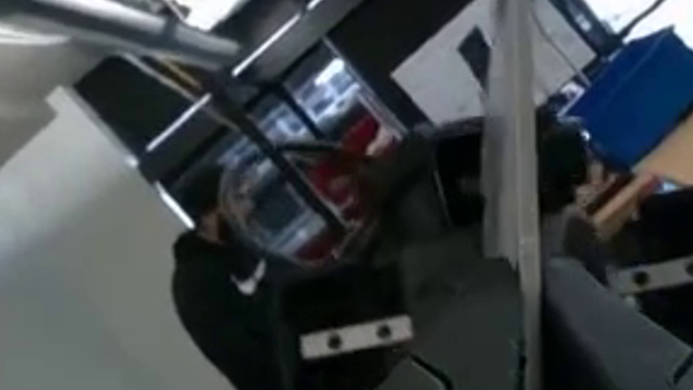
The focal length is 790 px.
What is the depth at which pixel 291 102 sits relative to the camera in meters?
4.719

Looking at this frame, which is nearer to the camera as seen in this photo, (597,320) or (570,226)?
(597,320)

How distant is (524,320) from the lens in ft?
0.278

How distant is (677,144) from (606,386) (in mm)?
2308

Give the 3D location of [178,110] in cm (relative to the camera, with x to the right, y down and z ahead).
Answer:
(-104.5, -54.9, 521.5)

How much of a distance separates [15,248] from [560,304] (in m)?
5.097

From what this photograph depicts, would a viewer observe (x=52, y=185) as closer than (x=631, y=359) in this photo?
No

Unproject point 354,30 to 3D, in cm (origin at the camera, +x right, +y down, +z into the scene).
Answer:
(6.9, -99.0, 472.0)

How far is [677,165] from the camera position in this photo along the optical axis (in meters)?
1.993

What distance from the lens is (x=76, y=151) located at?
5151mm

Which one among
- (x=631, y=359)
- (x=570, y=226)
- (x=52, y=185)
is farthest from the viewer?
(x=52, y=185)

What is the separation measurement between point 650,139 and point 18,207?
12.580 feet

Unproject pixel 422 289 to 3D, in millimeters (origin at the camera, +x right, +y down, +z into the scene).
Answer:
(29, 35, 292)

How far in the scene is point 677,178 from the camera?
6.280 ft

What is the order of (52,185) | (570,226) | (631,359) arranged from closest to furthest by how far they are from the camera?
1. (631,359)
2. (570,226)
3. (52,185)

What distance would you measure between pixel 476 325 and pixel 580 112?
2449 millimetres

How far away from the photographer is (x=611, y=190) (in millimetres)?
2325

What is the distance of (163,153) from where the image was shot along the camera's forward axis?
17.073 ft

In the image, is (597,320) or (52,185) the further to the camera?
(52,185)

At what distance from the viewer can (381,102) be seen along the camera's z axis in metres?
4.708

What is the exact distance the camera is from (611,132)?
7.702 feet

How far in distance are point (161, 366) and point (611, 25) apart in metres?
3.420

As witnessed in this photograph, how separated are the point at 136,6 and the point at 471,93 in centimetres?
199.0
